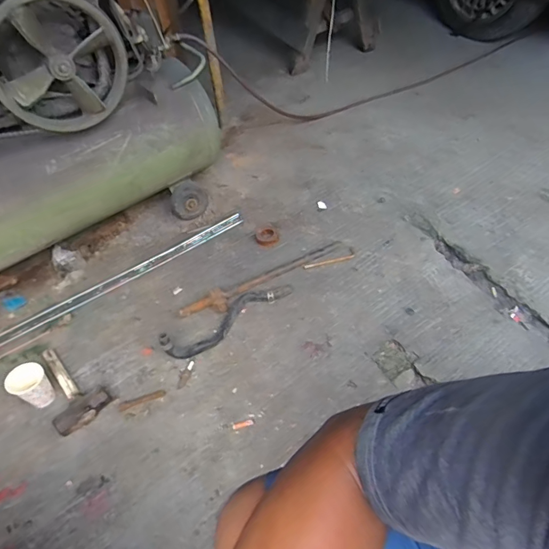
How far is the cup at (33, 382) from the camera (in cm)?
90.4
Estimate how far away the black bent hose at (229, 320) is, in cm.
101.9
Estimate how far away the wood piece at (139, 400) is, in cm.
92.7
